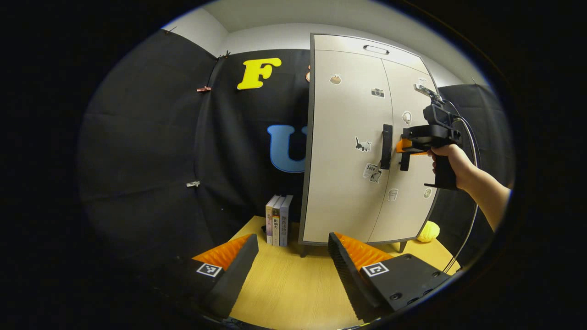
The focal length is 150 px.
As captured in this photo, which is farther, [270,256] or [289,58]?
[289,58]

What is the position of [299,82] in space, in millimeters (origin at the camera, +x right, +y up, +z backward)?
(43, 612, -790)

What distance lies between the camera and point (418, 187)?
0.383 m

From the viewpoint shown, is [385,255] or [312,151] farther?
[312,151]

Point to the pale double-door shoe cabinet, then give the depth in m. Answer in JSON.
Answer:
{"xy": [342, 183], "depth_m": 0.437}

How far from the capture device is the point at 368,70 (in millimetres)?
354

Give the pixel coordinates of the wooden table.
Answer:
[293, 288]

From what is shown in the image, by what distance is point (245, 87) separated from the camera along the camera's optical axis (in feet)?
2.657

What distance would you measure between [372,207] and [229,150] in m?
0.865

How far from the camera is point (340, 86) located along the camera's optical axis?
38.5 cm

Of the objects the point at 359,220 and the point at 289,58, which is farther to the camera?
the point at 289,58

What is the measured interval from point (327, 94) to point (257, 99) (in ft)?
1.955

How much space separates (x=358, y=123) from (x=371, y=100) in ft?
0.348

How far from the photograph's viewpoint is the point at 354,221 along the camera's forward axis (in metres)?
0.451

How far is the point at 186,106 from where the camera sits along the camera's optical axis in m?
0.651

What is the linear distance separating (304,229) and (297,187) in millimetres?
421

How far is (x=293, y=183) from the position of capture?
2.917 feet

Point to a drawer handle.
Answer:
(375, 49)

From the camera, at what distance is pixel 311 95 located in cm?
40.4

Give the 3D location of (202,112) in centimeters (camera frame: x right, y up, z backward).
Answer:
(-60.3, 41.1, -78.7)
